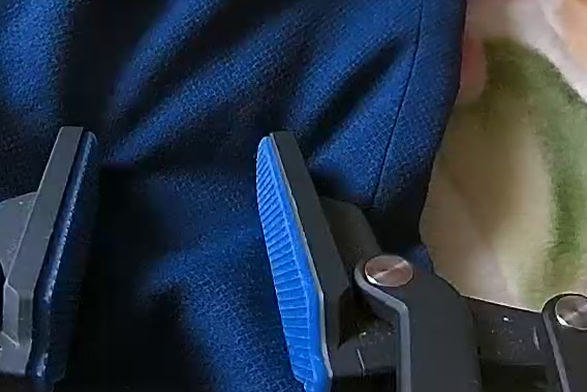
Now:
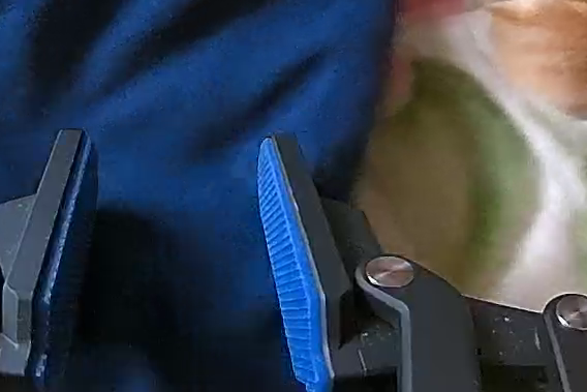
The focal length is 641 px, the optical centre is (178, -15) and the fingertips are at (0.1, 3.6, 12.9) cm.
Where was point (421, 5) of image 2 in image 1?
out of view
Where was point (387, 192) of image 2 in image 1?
[462, 188]
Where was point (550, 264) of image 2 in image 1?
out of view
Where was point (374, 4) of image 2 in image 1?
out of view
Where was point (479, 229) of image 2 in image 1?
[564, 229]
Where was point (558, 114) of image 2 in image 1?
out of view
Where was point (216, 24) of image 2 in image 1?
out of view
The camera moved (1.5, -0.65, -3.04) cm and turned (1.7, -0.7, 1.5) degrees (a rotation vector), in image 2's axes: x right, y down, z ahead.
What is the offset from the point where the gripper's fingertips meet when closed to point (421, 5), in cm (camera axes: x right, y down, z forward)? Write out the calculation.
In image 1: out of view, so can't triangulate
Estimated depth ≈ 22.3 cm
Right of the camera ≈ 8.9 cm
Down from the camera ≈ 0.8 cm
Offset = (right, down, depth) - fingertips = (8.9, 0.8, 22.3) - (0.1, 3.6, 12.9) = (8.8, -2.8, 9.4) cm
Between the fingers? no
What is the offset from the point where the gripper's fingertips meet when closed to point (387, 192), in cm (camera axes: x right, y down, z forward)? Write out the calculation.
In image 1: (462, 188)
Lens distortion: too large to triangulate
Estimated depth ≈ 16.9 cm
Right of the camera ≈ 5.9 cm
Down from the camera ≈ 5.9 cm
Offset = (right, down, depth) - fingertips = (5.9, 5.9, 16.9) - (0.1, 3.6, 12.9) = (5.8, 2.3, 4.0) cm
Between the fingers? no
